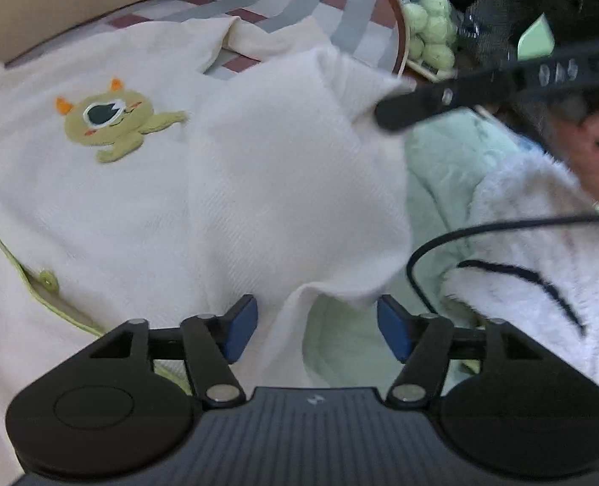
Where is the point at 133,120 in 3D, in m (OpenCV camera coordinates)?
(-0.164, -0.120, 0.267)

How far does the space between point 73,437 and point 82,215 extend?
0.730ft

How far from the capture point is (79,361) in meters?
0.065

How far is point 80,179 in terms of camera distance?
22.7 centimetres

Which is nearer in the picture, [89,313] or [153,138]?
[89,313]

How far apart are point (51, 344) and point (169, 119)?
8.91 inches

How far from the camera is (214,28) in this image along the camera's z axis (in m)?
0.356

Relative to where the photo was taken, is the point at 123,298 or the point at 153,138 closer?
the point at 123,298

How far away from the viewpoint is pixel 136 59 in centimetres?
30.3

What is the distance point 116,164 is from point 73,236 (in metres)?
0.078

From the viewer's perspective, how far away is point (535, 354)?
6.6 centimetres

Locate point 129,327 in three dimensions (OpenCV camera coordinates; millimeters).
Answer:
(-54, 27, 89)

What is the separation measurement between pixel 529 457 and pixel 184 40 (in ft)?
1.535

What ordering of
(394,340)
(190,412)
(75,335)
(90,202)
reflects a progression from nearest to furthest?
(190,412)
(394,340)
(75,335)
(90,202)

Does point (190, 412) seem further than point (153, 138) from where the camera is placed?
No

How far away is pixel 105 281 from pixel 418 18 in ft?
2.319

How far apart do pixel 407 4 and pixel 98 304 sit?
72.2 cm

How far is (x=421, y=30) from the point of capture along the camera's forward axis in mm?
539

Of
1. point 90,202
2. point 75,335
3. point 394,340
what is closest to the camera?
point 394,340

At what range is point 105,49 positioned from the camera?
0.285 metres

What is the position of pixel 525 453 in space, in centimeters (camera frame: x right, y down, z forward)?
(4.1, 3.9, 3.7)

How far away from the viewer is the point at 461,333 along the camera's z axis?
89 mm

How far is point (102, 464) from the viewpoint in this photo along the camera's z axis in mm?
37
